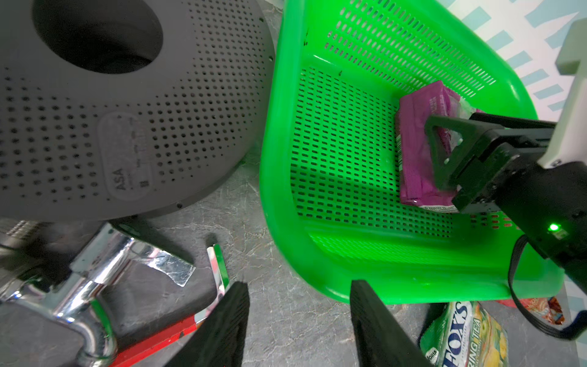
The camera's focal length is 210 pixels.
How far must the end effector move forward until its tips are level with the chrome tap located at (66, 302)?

1.4 centimetres

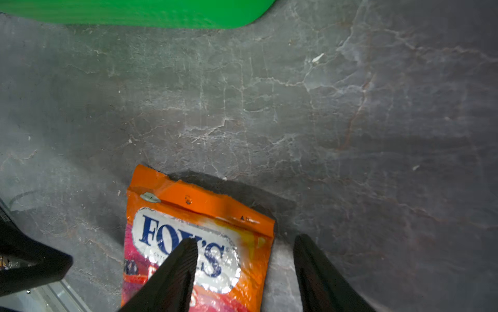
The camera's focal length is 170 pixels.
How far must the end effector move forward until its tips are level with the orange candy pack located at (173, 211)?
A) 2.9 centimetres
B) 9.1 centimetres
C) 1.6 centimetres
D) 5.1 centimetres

A)

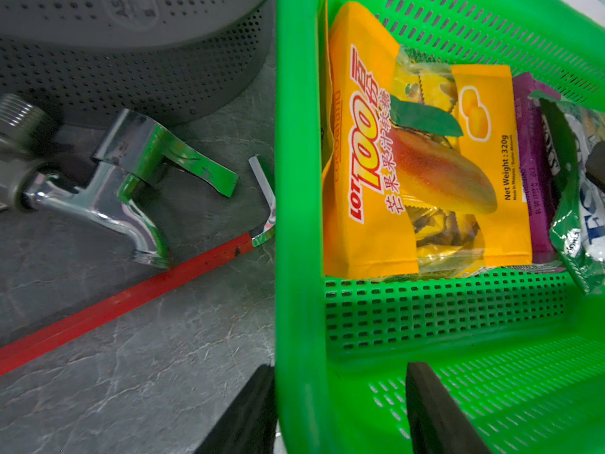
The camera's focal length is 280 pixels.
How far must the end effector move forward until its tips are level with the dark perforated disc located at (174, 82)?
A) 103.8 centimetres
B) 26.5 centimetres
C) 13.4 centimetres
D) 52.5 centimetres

C)

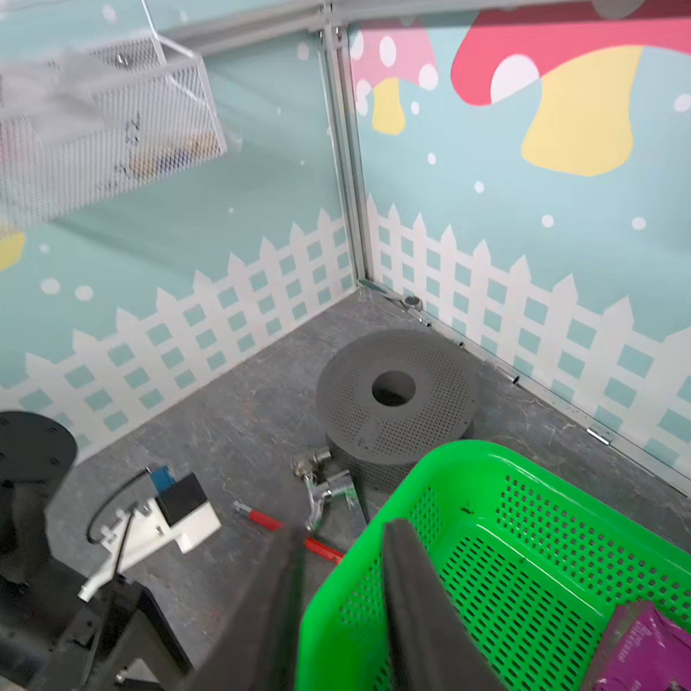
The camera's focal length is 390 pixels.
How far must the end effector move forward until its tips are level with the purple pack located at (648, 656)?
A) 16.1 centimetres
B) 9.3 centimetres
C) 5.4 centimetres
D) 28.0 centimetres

B)

